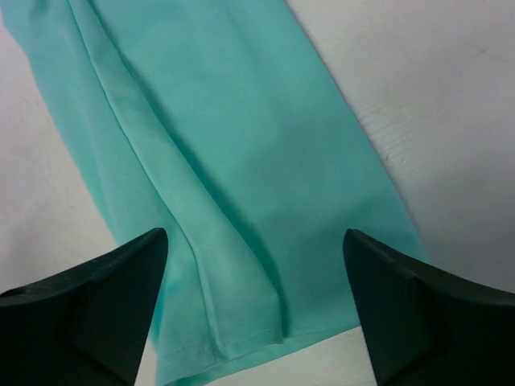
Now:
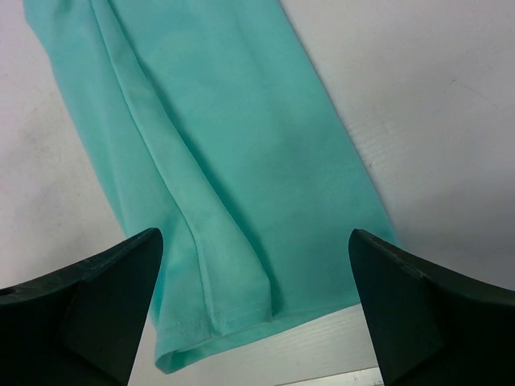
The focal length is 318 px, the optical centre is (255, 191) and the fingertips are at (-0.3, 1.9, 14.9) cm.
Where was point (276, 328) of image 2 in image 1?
[289, 348]
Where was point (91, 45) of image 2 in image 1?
[71, 46]
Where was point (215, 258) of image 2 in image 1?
[216, 272]
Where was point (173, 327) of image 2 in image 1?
[174, 353]
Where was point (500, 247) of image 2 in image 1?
out of view
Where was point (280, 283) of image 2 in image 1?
[289, 298]
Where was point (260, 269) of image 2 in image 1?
[267, 282]
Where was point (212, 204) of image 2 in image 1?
[210, 212]
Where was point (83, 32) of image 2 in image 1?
[62, 33]
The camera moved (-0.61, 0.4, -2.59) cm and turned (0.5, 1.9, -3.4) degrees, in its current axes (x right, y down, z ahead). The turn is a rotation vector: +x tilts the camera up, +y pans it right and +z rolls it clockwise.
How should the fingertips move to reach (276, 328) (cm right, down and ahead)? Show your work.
Same point in image 1: (289, 348)
Lens distortion: small
Without the rotation = (289, 348) rotated by (-0.5, -1.9, 3.4) degrees = (269, 352)
Shift in y = 352 − 328 = 24 px
Pixels from centre = 352 − 191 = 161 px
Depth = (focal length × move down − pixels from centre × move ahead) ÷ shift = (318 × 0.4 − 161 × (-2.59)) ÷ 24 = (127.2 − (-416.99)) ÷ 24 = 544.19 ÷ 24 = 22.7 cm
Right of the camera = (x − centre x) × depth ÷ focal length = (276 − 255) × 22.7 ÷ 318 = 1.5 cm
Down from the camera = (y − centre y) × depth ÷ focal length = (328 − 191) × 22.7 ÷ 318 = 9.8 cm
Offset = (right, down, depth) − fingertips = (1.5, 9.8, 22.7) − (-0.3, 1.9, 14.9) = (1.8, 7.9, 7.8) cm
Would the fingertips close on that exact spot? no
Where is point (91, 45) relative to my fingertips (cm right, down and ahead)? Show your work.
Same point in image 1: (71, 46)
Lens distortion: small
Without the rotation = (71, 46) rotated by (-0.5, -1.9, 3.4) degrees = (67, 35)
Shift in x = 67 − 91 = -24 px
Pixels from centre = 67 − 255 = -188 px
Depth = (focal length × move right − pixels from centre × move ahead) ÷ shift = (318 × (-0.61) − (-188) × (-2.59)) ÷ (-24) = (-193.98 − 486.92) ÷ (-24) = -680.9 ÷ (-24) = 28.4 cm
Right of the camera ≈ -14.9 cm
Down from the camera ≈ -13.3 cm
Offset = (right, down, depth) − fingertips = (-14.9, -13.3, 28.4) − (-0.3, 1.9, 14.9) = (-14.6, -15.2, 13.5) cm
Would the fingertips close on that exact spot? no
